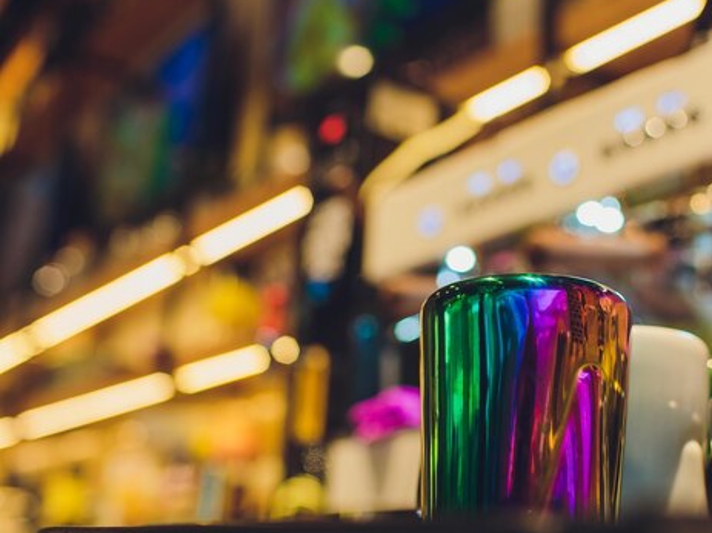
Could you tell me whether the iridescent metal tumbler would fit into a gap 0.05 m wide? (Y/N) N
If you measured the white ceramic mug with a tape, what would you get along its longest side? Report lengths in meters. 0.096
Which of the two, the white ceramic mug or the iridescent metal tumbler, is further from the camera? white ceramic mug
Give an estimate of the distance between the white ceramic mug at (666, 424) and the iridescent metal tumbler at (523, 398). Report lengths in meters. 0.156
